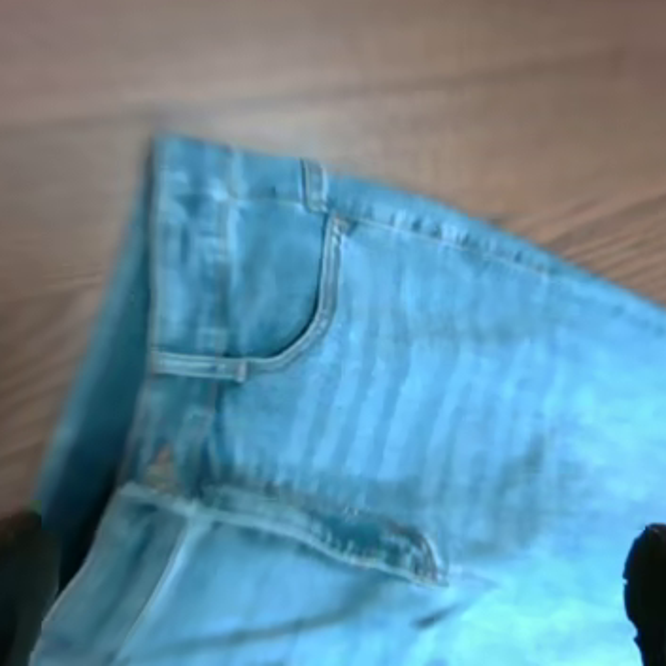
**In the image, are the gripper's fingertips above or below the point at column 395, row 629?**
Above.

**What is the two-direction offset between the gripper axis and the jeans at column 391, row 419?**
Right 28mm; down 142mm.

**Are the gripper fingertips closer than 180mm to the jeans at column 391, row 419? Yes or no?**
No.

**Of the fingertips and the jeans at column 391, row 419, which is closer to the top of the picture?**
The jeans at column 391, row 419.

